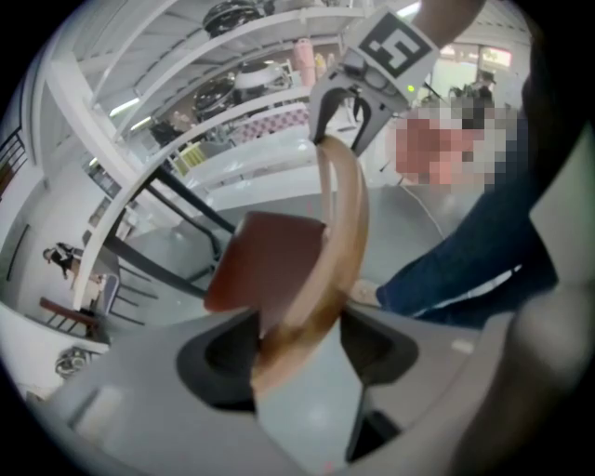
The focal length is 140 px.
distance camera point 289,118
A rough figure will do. 138 cm
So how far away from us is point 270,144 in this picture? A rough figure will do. 103 cm
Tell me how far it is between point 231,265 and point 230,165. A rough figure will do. 104 cm
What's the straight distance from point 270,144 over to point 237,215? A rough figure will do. 67 cm
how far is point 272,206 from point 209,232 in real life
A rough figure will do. 56 cm
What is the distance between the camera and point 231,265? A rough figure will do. 31 cm
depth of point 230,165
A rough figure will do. 100 cm
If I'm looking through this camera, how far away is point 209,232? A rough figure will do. 102 cm
